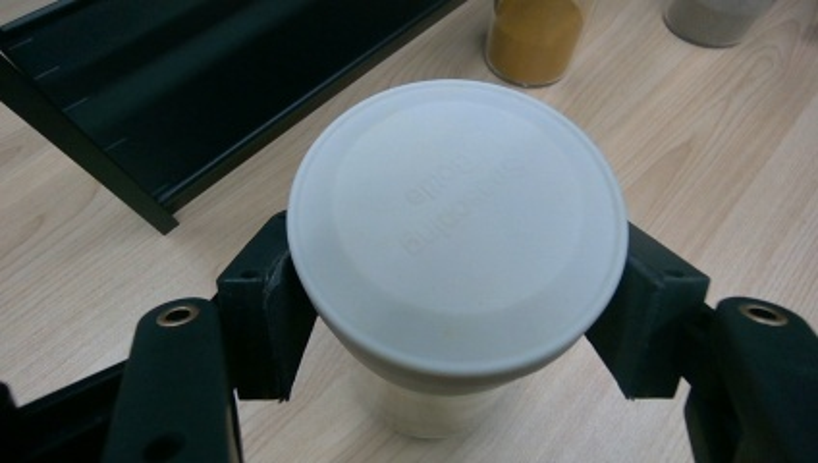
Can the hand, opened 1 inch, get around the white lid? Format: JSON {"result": false}
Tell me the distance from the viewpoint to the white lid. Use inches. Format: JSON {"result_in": 3.2}
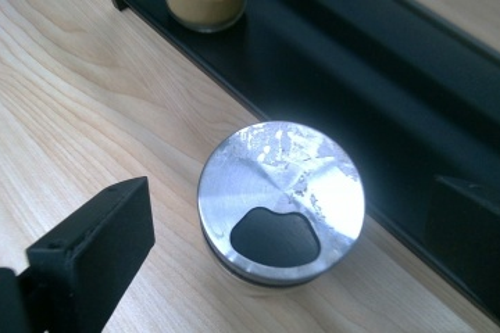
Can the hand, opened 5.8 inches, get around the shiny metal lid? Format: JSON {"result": true}
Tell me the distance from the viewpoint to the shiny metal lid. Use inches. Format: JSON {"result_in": 4.5}
